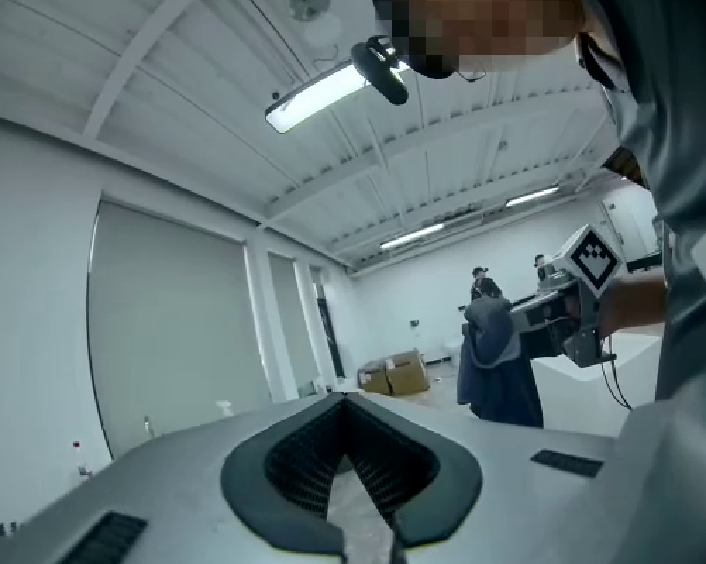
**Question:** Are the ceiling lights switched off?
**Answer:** No, the ceiling lights are on.

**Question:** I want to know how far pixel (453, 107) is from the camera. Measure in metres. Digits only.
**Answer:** 1.66

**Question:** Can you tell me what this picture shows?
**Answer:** A wide-angle view past a dark gripper in a white room with ceiling lights, where a person on the right holds a device with a patterned marker and cardboard boxes sit in the background.

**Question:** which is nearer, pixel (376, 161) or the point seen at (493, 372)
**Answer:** point seen at (493, 372)

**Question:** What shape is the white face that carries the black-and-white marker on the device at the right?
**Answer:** Square, tilted like a diamond

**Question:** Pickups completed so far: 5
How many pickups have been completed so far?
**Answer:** 5 pickups

